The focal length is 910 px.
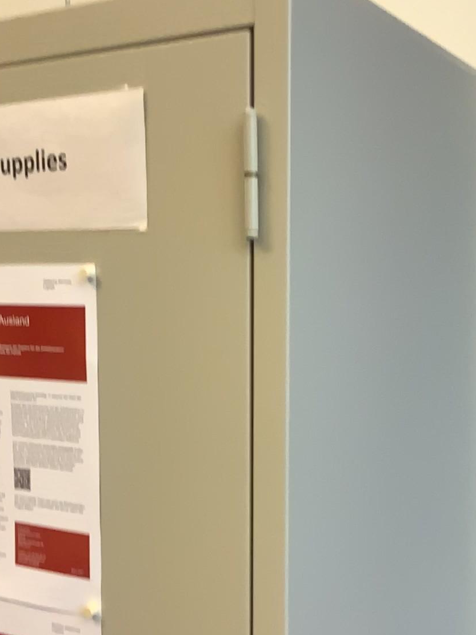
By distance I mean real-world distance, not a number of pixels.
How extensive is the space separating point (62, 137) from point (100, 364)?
0.62ft

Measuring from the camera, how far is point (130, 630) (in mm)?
743

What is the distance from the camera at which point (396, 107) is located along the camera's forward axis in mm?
817

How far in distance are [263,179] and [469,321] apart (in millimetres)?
452

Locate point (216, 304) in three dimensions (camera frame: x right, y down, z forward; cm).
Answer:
(-2, -1, 69)

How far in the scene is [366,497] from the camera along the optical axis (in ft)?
2.58

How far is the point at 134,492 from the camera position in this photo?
2.41 feet

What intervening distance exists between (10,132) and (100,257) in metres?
0.14

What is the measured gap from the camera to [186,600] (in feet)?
2.34

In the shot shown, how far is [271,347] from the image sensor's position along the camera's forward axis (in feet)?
2.16

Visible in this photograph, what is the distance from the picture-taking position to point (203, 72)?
68 centimetres

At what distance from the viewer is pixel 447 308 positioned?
959 millimetres

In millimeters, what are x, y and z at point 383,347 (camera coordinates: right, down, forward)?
(129, 26, 808)

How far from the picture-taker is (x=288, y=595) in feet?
2.22

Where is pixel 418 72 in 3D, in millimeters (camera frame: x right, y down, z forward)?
(168, -229, 861)
